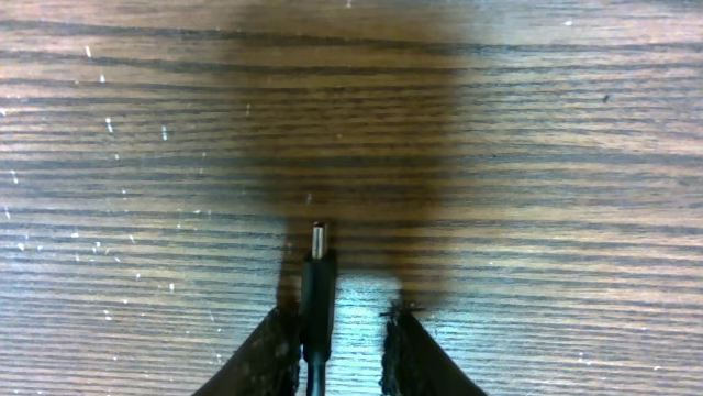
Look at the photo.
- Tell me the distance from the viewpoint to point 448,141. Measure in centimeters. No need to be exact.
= 8
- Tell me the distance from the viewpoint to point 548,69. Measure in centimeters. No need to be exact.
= 7
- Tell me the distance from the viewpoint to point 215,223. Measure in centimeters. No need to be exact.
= 9
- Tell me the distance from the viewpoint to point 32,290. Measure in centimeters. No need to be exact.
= 10
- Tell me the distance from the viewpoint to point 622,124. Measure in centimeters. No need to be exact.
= 7
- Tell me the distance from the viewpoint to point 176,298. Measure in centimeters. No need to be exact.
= 10
